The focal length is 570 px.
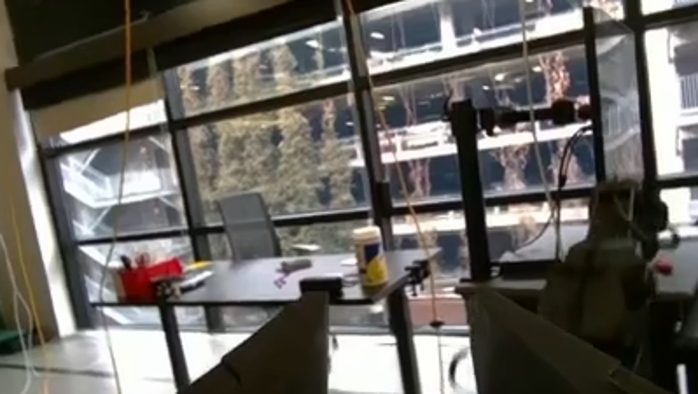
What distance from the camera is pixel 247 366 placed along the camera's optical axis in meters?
0.072

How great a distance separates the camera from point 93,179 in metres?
4.570

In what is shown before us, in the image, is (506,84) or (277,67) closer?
(506,84)

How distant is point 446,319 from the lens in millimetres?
3319

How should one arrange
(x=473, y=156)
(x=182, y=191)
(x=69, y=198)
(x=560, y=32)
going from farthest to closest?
(x=69, y=198), (x=182, y=191), (x=560, y=32), (x=473, y=156)

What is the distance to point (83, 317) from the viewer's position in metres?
4.795

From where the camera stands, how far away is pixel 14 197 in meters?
4.601

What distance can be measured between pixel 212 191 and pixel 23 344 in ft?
7.470

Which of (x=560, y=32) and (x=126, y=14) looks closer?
(x=560, y=32)

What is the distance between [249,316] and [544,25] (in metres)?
2.615

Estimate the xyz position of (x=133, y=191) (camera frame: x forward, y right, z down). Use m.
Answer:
(4.418, -1.683, -0.038)

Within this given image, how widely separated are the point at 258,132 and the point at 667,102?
244.1 cm

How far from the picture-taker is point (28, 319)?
15.489 ft

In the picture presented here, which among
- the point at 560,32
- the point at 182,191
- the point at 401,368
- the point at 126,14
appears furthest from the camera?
the point at 182,191

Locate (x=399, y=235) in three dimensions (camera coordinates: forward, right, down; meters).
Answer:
(3.525, 0.315, 0.242)

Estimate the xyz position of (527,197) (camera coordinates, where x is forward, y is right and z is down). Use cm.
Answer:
(322.6, 101.4, 0.3)

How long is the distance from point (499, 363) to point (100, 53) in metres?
4.533

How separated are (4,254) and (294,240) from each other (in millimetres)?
2705

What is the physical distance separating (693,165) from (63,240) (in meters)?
4.619

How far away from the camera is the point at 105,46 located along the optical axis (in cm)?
408.2

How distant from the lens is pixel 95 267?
183.91 inches

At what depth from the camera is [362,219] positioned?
363.1 cm

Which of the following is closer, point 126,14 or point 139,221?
point 126,14
